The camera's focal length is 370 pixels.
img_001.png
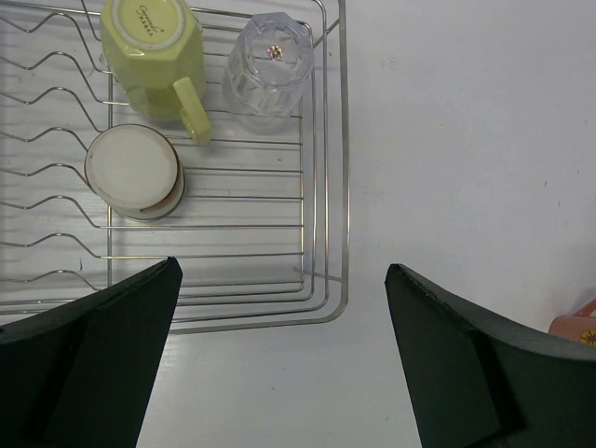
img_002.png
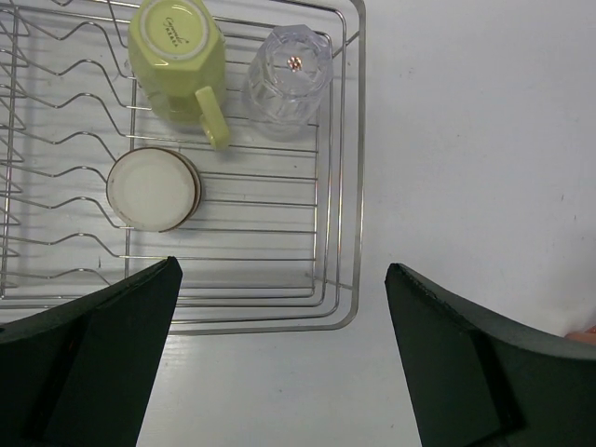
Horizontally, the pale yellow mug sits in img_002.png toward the left.
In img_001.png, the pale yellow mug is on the left.
